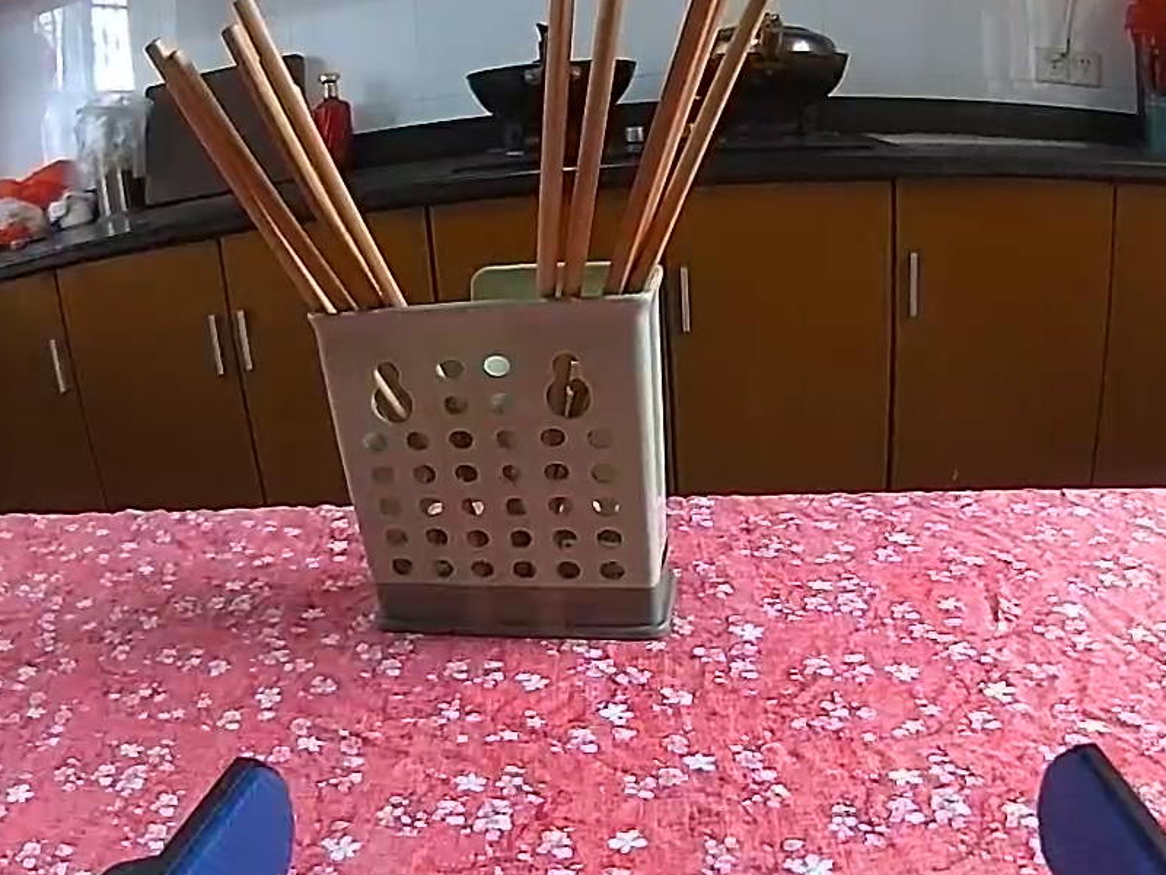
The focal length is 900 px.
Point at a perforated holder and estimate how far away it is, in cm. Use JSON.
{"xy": [503, 454], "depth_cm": 33.5}
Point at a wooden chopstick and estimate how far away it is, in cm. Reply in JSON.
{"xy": [324, 184], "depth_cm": 28.5}
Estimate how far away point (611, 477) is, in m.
0.34
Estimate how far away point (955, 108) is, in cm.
178.9
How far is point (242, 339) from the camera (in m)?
1.40
